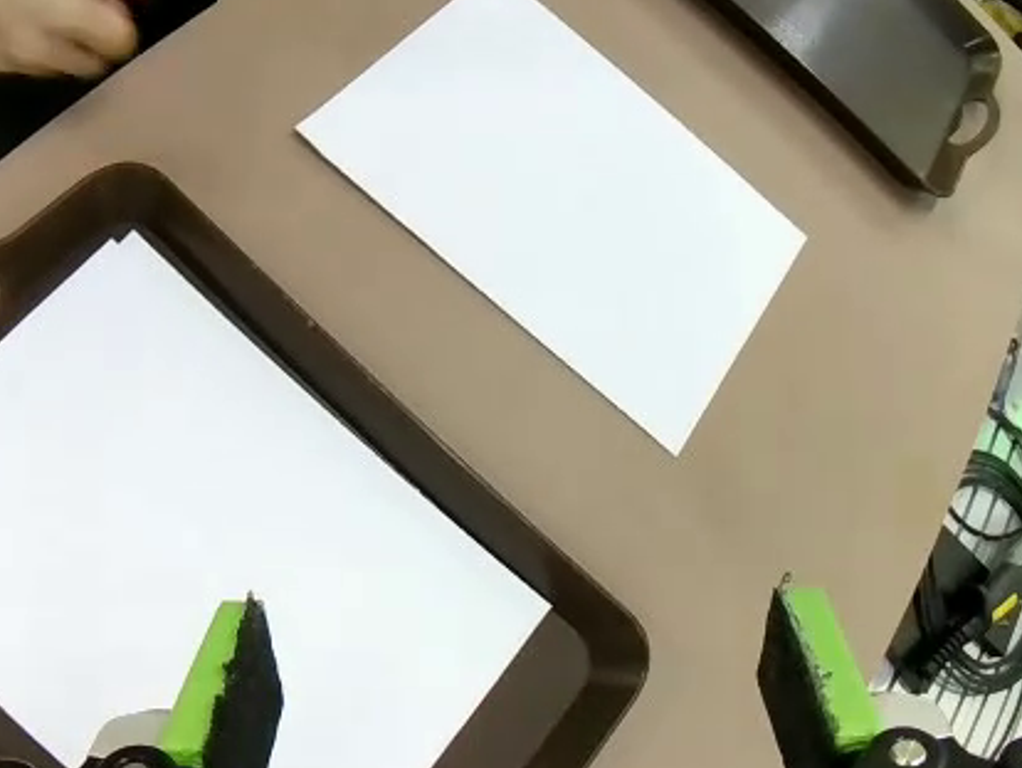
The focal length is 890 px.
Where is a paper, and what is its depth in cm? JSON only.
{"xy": [494, 134], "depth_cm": 55.1}
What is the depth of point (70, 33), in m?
0.383
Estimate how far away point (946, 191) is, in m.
0.658
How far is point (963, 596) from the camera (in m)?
0.707
